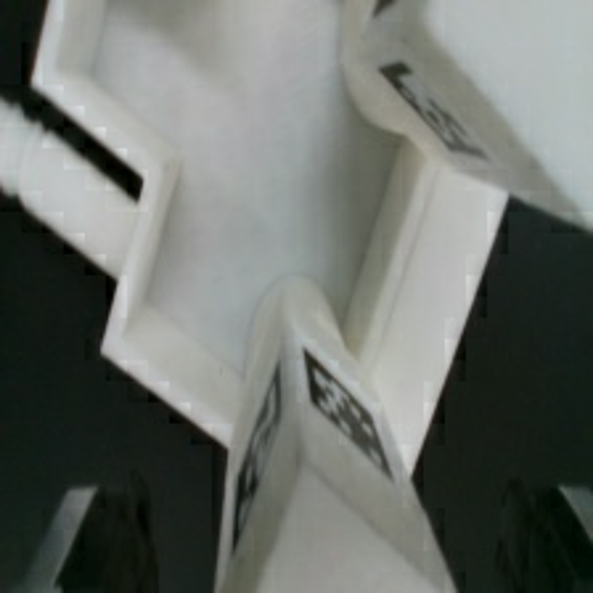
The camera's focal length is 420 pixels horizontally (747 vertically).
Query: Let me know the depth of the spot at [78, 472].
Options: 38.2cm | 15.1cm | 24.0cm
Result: 15.1cm
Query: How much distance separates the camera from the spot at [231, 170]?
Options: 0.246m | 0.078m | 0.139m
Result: 0.139m
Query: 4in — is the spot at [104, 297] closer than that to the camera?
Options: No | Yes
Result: No
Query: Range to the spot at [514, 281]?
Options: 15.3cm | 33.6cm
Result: 15.3cm
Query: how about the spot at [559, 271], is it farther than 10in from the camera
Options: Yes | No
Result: No
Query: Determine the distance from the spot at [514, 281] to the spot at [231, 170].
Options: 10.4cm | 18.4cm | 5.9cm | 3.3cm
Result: 10.4cm
